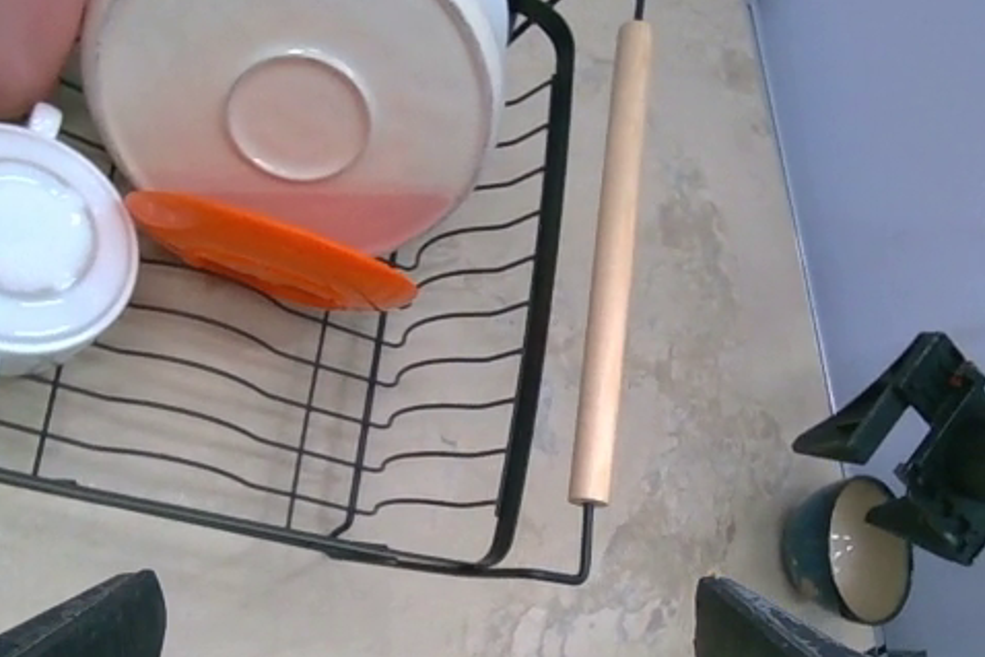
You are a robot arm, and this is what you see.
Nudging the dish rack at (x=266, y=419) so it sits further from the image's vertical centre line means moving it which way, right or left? Left
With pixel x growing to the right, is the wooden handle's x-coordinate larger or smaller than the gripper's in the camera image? Larger
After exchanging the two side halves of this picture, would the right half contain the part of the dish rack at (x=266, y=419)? Yes
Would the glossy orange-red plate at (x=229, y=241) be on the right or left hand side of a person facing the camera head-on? Right
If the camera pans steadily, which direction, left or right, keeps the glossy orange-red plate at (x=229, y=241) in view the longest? Left
